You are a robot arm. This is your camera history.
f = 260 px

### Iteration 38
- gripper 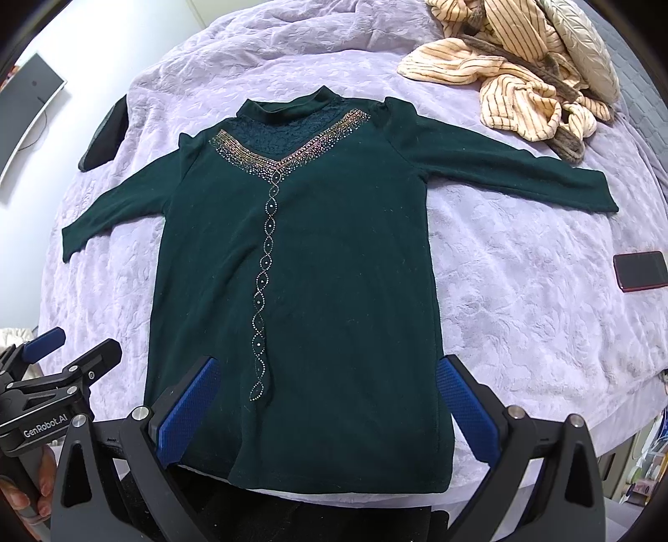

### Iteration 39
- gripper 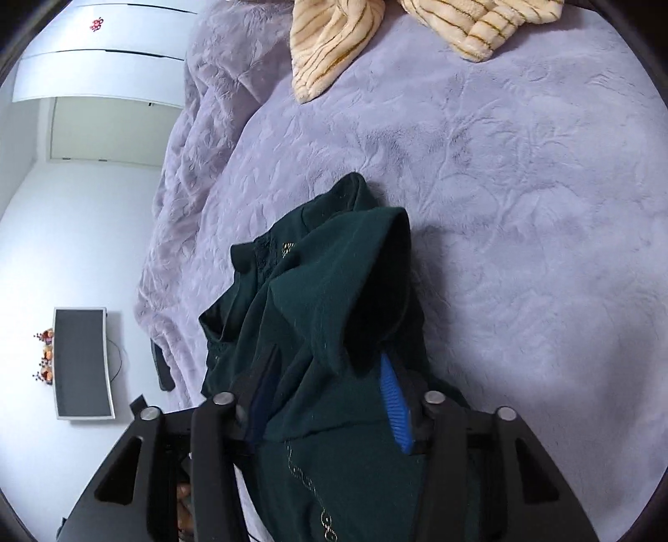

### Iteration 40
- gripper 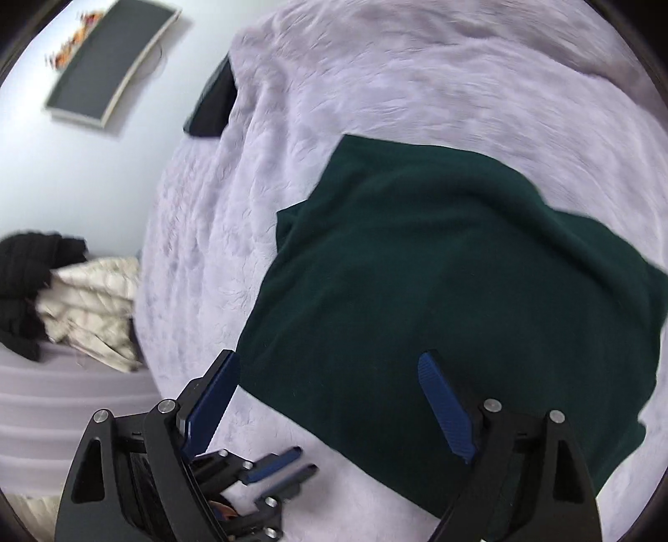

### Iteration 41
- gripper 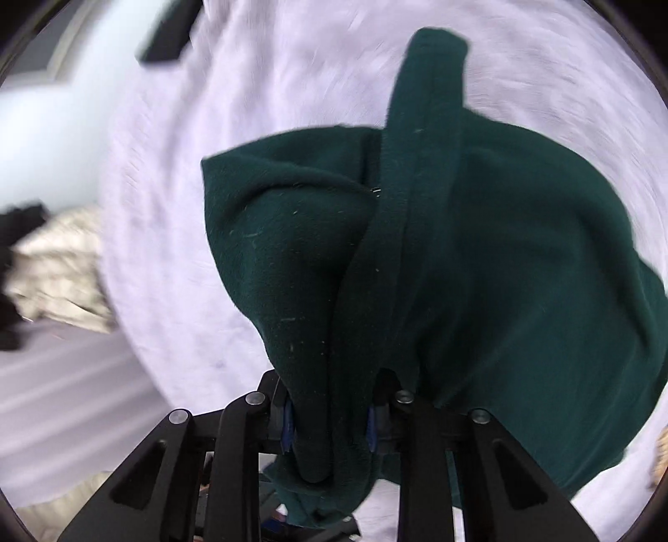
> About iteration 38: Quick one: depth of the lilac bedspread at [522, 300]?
Roughly 0.261 m
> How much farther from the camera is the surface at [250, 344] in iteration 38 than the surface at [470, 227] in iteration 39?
0.155 m
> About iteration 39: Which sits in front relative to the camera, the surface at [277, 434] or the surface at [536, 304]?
The surface at [536, 304]
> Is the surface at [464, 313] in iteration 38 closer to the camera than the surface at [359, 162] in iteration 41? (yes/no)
No
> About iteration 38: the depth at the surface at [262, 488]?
Roughly 0.225 m
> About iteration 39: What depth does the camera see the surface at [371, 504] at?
Roughly 0.150 m
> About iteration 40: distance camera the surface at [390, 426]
Roughly 0.186 m
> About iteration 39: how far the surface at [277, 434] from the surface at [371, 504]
Roughly 0.123 m
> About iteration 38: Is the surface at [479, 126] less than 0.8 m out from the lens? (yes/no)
Yes
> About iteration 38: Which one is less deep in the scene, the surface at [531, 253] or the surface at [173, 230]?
The surface at [531, 253]
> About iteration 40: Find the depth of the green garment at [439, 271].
Roughly 0.182 m
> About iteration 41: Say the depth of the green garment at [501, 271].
Roughly 0.130 m
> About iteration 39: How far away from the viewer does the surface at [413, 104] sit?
Roughly 0.155 m
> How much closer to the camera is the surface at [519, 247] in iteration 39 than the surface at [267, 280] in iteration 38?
0.202 m
